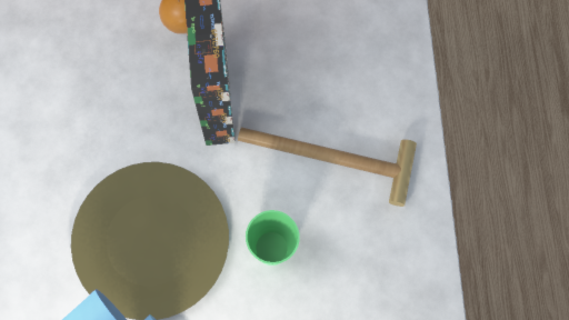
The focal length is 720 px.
<question>The hammer @ (345, 159) is it farther from camera than the box @ (208, 55)? Return a boolean.</question>
<answer>true</answer>
<question>Estimate depth: the cup @ (272, 237). Tell me briefly.</question>
<answer>Its depth is about 1196 mm.</answer>
<question>camera to the plate @ (150, 240) distance pls
Tell me briefly.</question>
<answer>It's 1188 mm away.</answer>
